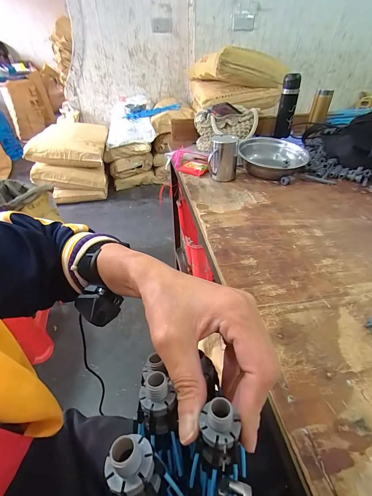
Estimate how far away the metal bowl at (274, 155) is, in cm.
82.8
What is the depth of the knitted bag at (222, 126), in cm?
98.1
